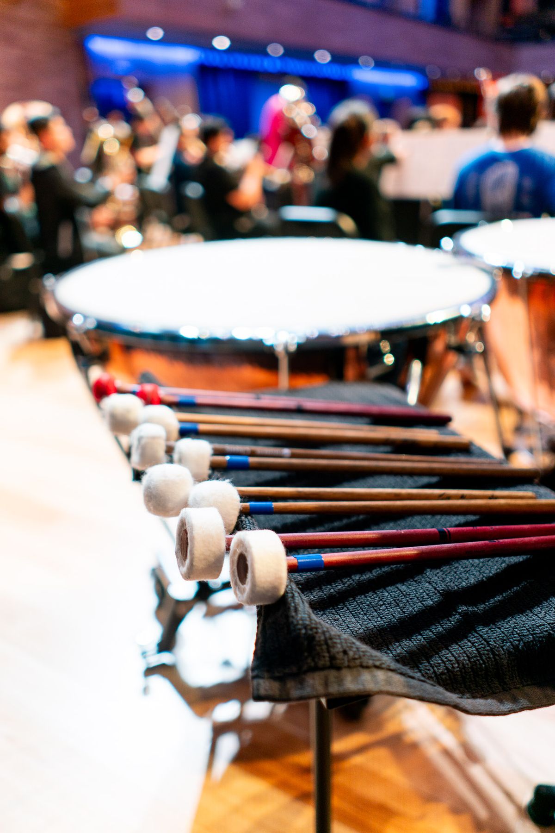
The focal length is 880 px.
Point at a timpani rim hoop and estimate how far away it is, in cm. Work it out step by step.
Position in the image: (268, 284)
Edges: (48, 301), (494, 284)
Span in the image = √((494 − 48)² + (301 − 284)²) = 446 px
Real span ≈ 75.0 cm
Depth = focal length × real span ÷ span in the image = 880 × 75.0 ÷ 446 = 148.0 cm
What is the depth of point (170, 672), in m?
1.513
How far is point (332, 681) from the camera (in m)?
0.924
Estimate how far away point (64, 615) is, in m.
1.671
